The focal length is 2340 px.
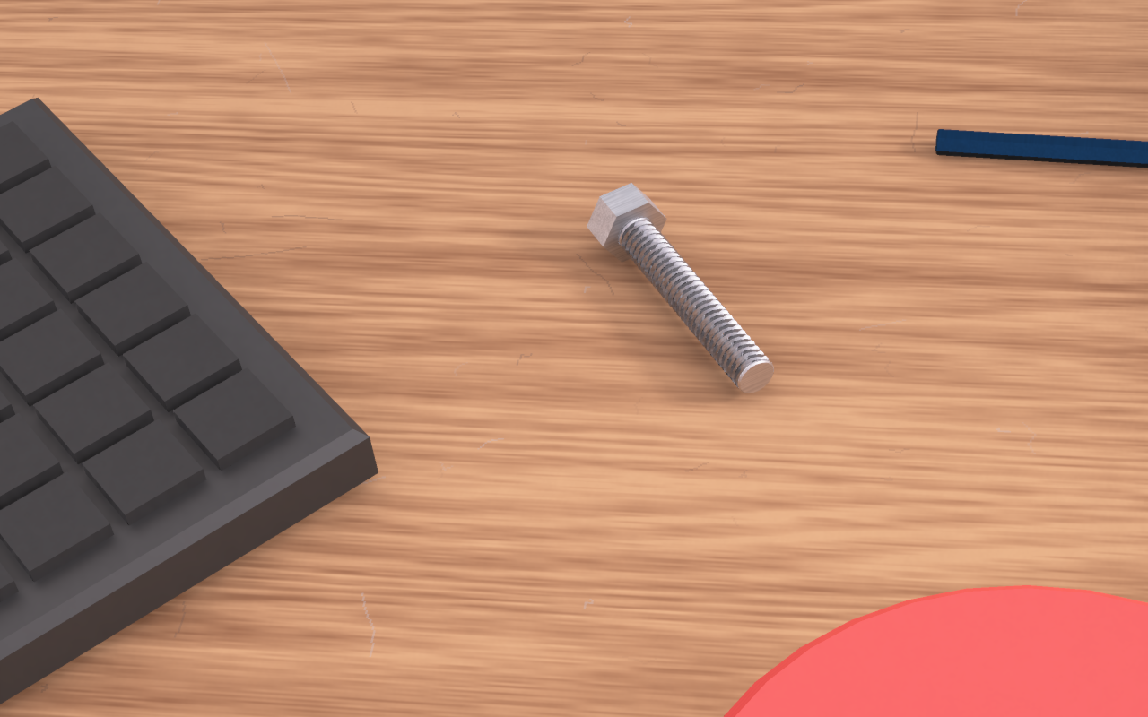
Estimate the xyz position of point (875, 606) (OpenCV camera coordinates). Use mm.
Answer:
(52, 42, 401)

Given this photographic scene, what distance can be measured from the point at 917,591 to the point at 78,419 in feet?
0.505

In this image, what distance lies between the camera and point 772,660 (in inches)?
15.56

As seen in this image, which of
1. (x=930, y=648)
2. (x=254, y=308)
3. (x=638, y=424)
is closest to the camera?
(x=930, y=648)

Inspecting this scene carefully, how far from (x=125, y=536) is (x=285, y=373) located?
1.76 inches

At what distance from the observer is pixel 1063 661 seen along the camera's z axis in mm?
266

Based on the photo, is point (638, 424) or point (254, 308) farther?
point (254, 308)

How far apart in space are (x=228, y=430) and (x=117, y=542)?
0.094ft

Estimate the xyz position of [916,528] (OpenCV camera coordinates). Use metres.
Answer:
(0.060, 0.030, 0.412)

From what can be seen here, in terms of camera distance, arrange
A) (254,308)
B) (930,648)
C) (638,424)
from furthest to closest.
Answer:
1. (254,308)
2. (638,424)
3. (930,648)

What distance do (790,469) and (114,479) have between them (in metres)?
0.121

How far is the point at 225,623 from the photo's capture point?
412 mm

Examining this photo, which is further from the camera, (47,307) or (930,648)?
(47,307)

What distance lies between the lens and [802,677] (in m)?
0.268

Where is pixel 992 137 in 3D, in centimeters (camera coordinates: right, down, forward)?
(8.4, -4.5, 47.3)

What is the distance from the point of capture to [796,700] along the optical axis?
266mm

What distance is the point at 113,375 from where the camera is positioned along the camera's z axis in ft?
1.422

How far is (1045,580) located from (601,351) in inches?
3.84

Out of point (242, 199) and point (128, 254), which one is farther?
point (242, 199)

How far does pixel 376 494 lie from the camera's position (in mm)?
430

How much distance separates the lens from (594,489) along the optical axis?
425 mm

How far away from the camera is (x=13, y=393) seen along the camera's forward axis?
437mm
